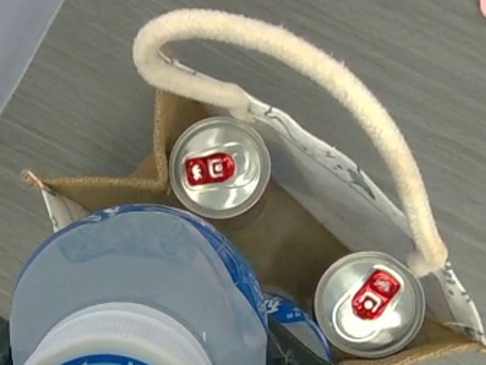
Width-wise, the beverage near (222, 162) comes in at 50 mm.
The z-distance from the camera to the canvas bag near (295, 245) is 411 mm.
